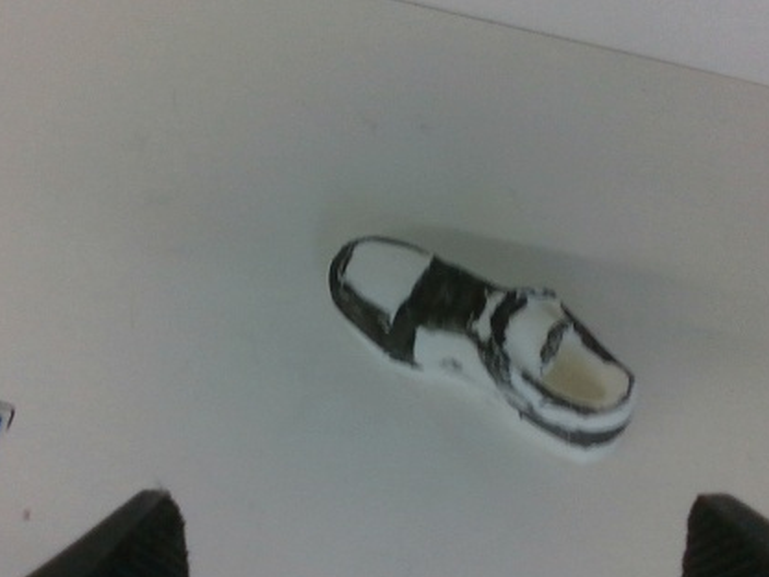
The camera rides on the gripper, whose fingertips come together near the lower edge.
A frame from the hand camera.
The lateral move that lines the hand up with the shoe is 3.4 cm right.
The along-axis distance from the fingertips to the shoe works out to 25.8 cm.
